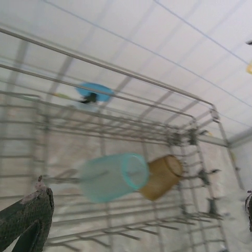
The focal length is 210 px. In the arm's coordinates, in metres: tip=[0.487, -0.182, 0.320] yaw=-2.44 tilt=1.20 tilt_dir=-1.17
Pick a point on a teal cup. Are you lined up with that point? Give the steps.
Teal cup: pixel (110, 175)
Going straight down, the gripper lands at: (23, 248)
Offset right in the image ≈ 0.067 m
Offset up in the image ≈ 0.089 m
Image right, in the arm's axes = (cos(yaw), sin(yaw)) = (cos(-2.44), sin(-2.44)) = (-0.764, -0.645)
Image up, in the arm's axes = (-sin(yaw), cos(yaw)) = (0.645, -0.764)
Move = offset right · image right + offset up · image up = 0.067 · (-0.764, -0.645) + 0.089 · (0.645, -0.764) = (0.006, -0.111) m
Target = tip + move = (0.487, -0.182) + (0.006, -0.111) = (0.493, -0.293) m
Distance to move = √(0.006² + (-0.111)²) = 0.111 m
Lined up (within 0.02 m)? 0.111 ≥ 0.02, so no
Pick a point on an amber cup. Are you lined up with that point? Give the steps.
Amber cup: pixel (163, 175)
Going straight down, the gripper lands at: (23, 248)
Offset right in the image ≈ 0.177 m
Offset up in the image ≈ 0.118 m
Image right, in the arm's axes = (cos(yaw), sin(yaw)) = (cos(-2.44), sin(-2.44)) = (-0.764, -0.645)
Image up, in the arm's axes = (-sin(yaw), cos(yaw)) = (0.645, -0.764)
Move = offset right · image right + offset up · image up = 0.177 · (-0.764, -0.645) + 0.118 · (0.645, -0.764) = (-0.059, -0.204) m
Target = tip + move = (0.487, -0.182) + (-0.059, -0.204) = (0.428, -0.386) m
Distance to move = √((-0.059)² + (-0.204)²) = 0.212 m
Lined up (within 0.02 m)? 0.212 ≥ 0.02, so no
